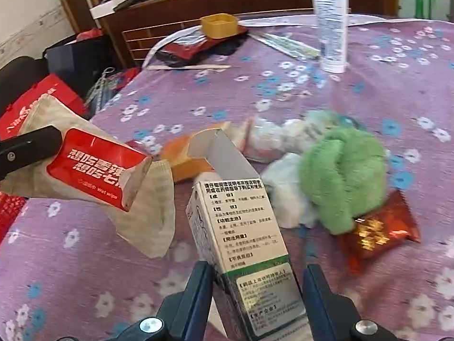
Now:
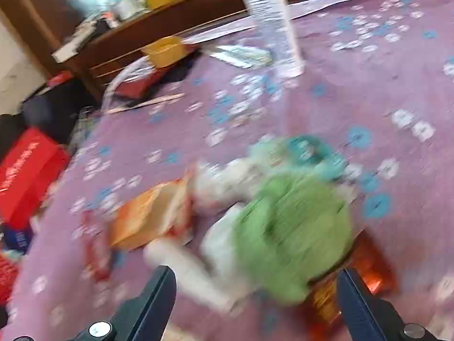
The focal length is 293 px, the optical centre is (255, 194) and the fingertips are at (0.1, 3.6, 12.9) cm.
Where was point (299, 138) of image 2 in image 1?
[346, 116]
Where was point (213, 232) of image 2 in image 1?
[272, 168]
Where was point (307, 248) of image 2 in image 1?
[364, 184]
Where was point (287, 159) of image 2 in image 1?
[338, 127]
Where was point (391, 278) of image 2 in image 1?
[413, 230]
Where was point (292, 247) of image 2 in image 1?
[356, 178]
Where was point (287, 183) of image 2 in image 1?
[353, 132]
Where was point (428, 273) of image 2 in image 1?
[441, 234]
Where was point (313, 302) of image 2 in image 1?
[356, 234]
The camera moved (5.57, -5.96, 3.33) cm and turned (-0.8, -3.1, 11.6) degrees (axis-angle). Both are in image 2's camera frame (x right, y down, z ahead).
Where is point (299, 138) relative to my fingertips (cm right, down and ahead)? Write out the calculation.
Match in image 1: (346, 116)
Lens distortion: too large to triangulate
Depth ~ 27.0 cm
Right of the camera ~ 4.2 cm
Down from the camera ~ -5.3 cm
Offset = (right, down, depth) - fingertips = (4.2, -5.3, 27.0) - (0.1, 3.6, 12.9) = (4.1, -8.9, 14.1) cm
Between the fingers? no
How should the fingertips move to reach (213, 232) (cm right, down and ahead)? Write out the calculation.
Match in image 1: (272, 168)
Lens distortion: small
With the camera's turn undone = (272, 168) rotated by (0.8, 3.1, -11.6) degrees = (282, 159)
Shift in y = 159 - 232 = -73 px
Pixels from centre = 159 - 194 = -35 px
Depth = (focal length * move down - pixels from centre * move ahead) / shift = (293 * (-5.96) - (-35) * 3.33) / (-73) = (-1746.28 - (-116.55)) / (-73) = -1629.73 / (-73) = 22.3 cm
Right of the camera = (x - centre x) * depth / focal length = (213 - 255) * 22.3 / 293 = -3.2 cm
Down from the camera = (y - centre y) * depth / focal length = (232 - 194) * 22.3 / 293 = 2.9 cm
Offset = (right, down, depth) - fingertips = (-3.2, 2.9, 22.3) - (0.1, 3.6, 12.9) = (-3.3, -0.7, 9.4) cm
Between the fingers? no
